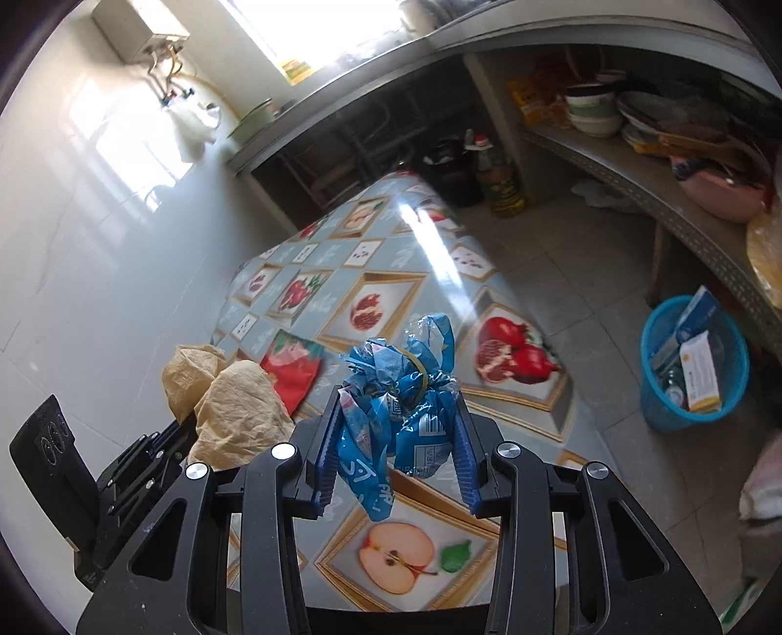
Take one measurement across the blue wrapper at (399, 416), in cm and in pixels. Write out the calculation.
True size: about 3.8 cm
Opposite edges: (343, 415), (454, 418)
Size in the image = sqrt((454 - 343)^2 + (418 - 415)^2) = 111 px
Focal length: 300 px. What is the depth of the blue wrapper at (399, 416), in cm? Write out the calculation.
Distance = focal length * true size / size in the image = 300 * 3.8 / 111 = 10.3 cm
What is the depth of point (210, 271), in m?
0.730
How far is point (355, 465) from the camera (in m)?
0.090
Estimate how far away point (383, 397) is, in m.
0.101
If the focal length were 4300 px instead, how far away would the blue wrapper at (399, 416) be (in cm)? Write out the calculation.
Distance = focal length * true size / size in the image = 4300 * 3.8 / 111 = 147.2 cm
